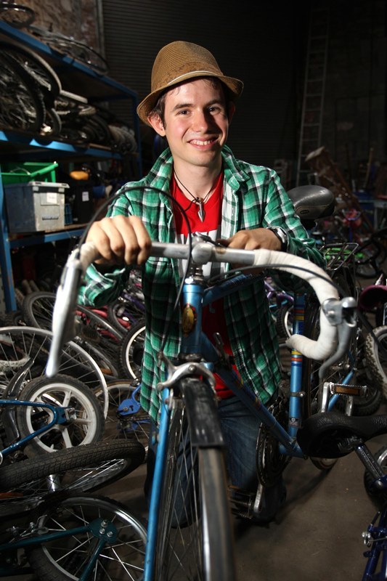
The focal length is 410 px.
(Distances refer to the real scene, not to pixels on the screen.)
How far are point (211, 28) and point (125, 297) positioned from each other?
6.73 meters

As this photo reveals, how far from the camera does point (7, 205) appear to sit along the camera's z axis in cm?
291

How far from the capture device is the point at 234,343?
139 centimetres

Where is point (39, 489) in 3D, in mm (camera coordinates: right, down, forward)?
(-603, 778, 1606)

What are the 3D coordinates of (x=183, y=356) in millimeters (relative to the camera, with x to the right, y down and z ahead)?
(-23, 148, 925)

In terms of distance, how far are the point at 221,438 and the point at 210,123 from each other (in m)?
0.91

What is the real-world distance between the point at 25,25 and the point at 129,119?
4.40m

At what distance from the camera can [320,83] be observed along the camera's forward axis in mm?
9219

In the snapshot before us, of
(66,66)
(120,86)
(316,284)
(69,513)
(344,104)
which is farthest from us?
(344,104)

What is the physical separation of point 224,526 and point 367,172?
8545 mm

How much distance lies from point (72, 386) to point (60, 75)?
3529mm

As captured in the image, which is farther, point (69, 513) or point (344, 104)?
point (344, 104)

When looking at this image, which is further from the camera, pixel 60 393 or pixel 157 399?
pixel 60 393

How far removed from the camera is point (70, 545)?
1.67 meters

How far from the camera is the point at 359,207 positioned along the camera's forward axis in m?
6.76

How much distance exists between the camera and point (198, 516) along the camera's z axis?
93 centimetres

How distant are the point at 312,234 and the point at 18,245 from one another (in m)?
2.34

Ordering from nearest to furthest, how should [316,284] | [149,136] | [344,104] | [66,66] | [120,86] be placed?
[316,284]
[66,66]
[120,86]
[149,136]
[344,104]

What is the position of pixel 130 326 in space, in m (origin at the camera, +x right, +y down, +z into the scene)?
(-0.54, 0.31, 3.48)

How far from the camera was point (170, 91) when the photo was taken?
4.10 ft

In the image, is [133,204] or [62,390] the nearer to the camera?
[133,204]

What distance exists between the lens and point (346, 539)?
1711 mm

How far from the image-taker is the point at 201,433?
0.71 meters
